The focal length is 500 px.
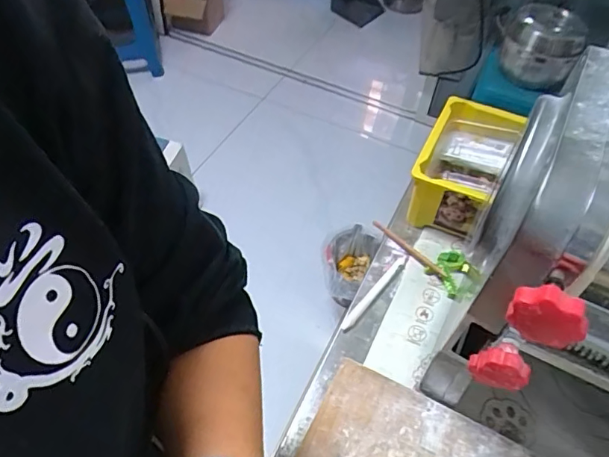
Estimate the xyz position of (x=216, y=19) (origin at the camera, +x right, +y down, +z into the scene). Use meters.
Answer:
(-0.351, -0.835, 2.006)

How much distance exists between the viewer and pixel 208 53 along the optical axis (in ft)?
6.64

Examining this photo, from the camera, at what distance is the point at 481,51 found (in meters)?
1.81

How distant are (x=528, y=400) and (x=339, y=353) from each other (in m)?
0.22

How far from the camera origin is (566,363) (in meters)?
0.43

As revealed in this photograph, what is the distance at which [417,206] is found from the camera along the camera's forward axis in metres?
0.70

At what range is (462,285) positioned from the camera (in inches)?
26.06

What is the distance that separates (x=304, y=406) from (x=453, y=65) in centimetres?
172.0

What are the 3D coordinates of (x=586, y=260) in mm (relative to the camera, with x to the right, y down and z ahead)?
(177, 20, 315)

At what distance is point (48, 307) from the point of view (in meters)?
0.20

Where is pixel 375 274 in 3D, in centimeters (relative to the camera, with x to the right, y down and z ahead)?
(9.6, 6.2, 67.7)

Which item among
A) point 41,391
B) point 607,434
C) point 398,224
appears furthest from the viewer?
point 398,224

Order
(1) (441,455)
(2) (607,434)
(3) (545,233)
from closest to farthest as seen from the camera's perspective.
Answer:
(3) (545,233) < (1) (441,455) < (2) (607,434)

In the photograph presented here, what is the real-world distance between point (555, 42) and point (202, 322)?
1.57 m

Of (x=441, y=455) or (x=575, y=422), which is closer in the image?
(x=441, y=455)

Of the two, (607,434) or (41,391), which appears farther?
(607,434)

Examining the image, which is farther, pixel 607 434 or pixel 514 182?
pixel 607 434

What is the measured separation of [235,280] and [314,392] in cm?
27.8

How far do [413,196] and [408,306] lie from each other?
0.15 meters

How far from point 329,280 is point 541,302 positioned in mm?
1082

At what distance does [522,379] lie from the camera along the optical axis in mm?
354

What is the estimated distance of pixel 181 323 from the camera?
0.32 meters

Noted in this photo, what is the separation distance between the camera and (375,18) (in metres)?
2.38
